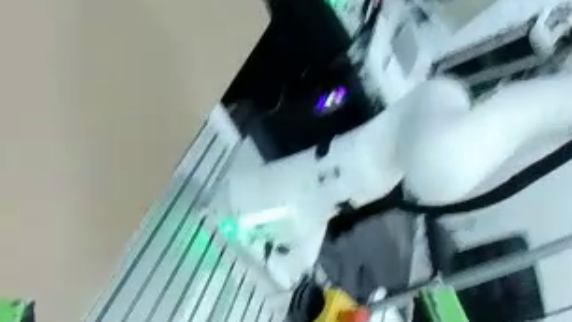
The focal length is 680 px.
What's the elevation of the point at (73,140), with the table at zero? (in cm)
It's 0.0 centimeters up.
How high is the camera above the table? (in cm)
It's 38.5 centimeters up.
